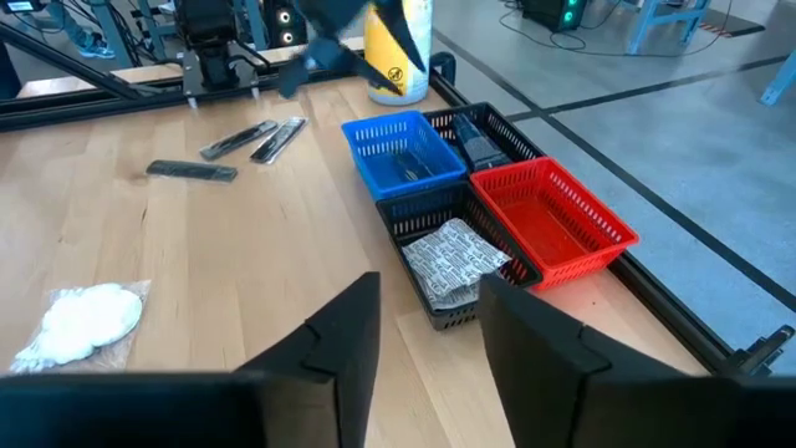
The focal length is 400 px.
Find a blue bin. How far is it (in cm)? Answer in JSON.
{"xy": [407, 162], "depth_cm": 56.9}
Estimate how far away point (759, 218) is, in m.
1.676
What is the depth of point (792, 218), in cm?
167.6
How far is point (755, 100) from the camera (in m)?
2.410
